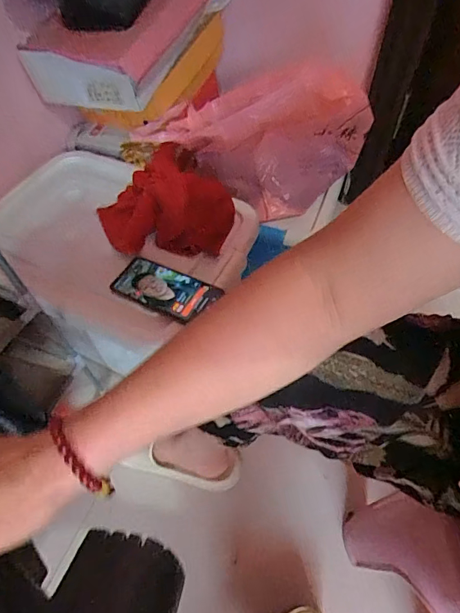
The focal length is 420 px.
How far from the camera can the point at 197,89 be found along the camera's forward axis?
0.960 m

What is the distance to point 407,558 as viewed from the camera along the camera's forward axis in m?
0.528

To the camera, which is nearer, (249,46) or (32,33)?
(32,33)

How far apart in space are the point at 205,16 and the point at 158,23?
0.155m

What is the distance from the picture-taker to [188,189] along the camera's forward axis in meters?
0.704

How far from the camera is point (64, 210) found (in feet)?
2.475

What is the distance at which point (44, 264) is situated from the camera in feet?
2.209

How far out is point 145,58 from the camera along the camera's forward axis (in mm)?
851

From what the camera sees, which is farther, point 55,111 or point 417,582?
point 55,111

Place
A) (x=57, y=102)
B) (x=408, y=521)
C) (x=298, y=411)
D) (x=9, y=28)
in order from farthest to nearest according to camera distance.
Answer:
(x=57, y=102)
(x=9, y=28)
(x=408, y=521)
(x=298, y=411)

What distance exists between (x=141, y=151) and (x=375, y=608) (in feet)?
2.954

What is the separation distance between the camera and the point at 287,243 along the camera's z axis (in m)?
0.836

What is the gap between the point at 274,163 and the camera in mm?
794

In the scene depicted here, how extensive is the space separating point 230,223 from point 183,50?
40.2 centimetres

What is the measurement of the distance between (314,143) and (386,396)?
587 mm

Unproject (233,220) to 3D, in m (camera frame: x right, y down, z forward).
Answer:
(0.007, -0.154, 0.746)

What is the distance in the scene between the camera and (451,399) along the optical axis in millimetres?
365

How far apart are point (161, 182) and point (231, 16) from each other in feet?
1.372

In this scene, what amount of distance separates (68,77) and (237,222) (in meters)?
0.399

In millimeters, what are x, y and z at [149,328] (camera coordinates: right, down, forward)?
(-117, 31, 605)

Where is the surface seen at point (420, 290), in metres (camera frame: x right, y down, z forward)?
(0.120, -0.010, 0.262)

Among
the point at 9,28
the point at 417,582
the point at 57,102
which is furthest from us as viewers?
the point at 57,102

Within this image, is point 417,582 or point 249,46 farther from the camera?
point 249,46
